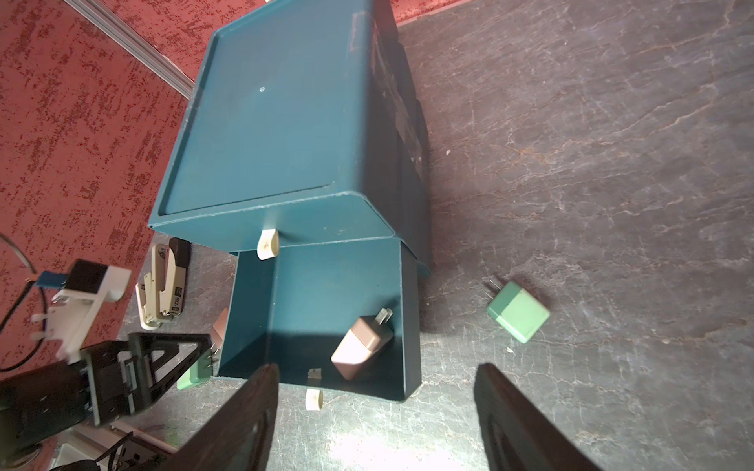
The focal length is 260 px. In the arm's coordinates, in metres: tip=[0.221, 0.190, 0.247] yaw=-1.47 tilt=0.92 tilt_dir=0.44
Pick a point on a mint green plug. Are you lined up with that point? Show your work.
Mint green plug: at (517, 311)
Going straight down, the gripper lands at: (458, 359)
Offset right in the image ≈ 0.064 m
Offset up in the image ≈ 0.043 m
Image right, in the arm's axes = (cos(yaw), sin(yaw)) = (cos(-1.47), sin(-1.47)) = (0.101, -0.995)
Image up, in the arm's axes = (-sin(yaw), cos(yaw)) = (0.995, 0.101)
Move = offset right * image right + offset up * image up = 0.064 * (0.101, -0.995) + 0.043 * (0.995, 0.101) = (0.049, -0.059) m
New position = tip + move = (0.221, 0.190) + (0.049, -0.059) = (0.270, 0.131) m
Length of the move = sqrt(0.049^2 + (-0.059)^2) = 0.077 m
Lined up (within 0.02 m)? 0.077 >= 0.02, so no
